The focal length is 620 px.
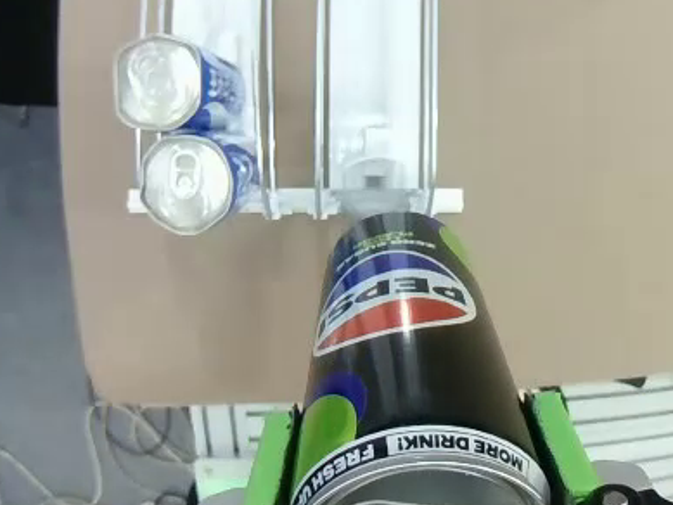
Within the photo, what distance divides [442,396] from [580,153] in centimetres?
38.5

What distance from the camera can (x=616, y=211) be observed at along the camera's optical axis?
1.495 feet

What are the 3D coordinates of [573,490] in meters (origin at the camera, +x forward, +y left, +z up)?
(0.101, -0.042, -0.043)

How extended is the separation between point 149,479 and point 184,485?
0.303 feet

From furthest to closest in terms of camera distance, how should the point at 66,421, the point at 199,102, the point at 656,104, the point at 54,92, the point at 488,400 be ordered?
the point at 66,421 > the point at 54,92 > the point at 656,104 > the point at 199,102 > the point at 488,400

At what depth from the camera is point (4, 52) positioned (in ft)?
3.015

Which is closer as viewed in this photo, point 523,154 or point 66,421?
point 523,154

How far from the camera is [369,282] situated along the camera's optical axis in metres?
0.168

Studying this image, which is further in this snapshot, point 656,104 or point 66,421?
point 66,421

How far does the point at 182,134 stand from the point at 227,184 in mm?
40

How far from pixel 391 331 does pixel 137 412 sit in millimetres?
1454

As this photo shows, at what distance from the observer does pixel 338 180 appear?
449mm

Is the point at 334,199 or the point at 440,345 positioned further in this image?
the point at 334,199

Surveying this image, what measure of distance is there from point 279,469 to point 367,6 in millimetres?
377

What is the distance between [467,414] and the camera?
0.112m

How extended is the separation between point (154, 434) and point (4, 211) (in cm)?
65.4

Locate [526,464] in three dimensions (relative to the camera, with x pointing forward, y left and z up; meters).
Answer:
(0.106, -0.034, -0.039)

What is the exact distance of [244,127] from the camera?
0.444 metres

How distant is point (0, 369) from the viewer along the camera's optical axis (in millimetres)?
1445

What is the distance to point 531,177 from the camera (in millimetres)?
453

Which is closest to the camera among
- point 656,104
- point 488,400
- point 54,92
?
point 488,400

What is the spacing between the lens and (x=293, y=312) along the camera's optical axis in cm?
47.4

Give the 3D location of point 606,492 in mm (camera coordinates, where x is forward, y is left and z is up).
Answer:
(98, -47, -43)
